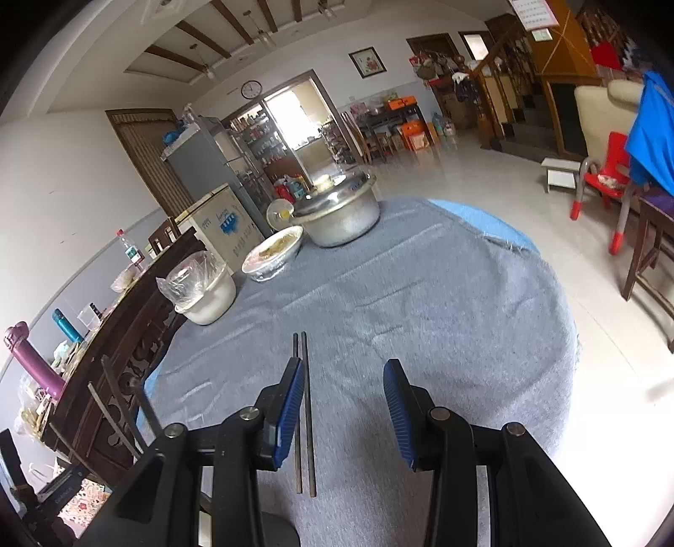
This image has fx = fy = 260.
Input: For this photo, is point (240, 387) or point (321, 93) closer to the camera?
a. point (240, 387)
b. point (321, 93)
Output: a.
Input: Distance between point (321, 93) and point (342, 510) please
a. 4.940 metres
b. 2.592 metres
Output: a.
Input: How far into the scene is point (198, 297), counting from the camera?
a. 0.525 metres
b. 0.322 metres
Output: a.
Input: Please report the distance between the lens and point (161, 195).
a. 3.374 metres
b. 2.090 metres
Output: b.
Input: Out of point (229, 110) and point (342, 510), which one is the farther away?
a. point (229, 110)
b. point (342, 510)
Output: a.
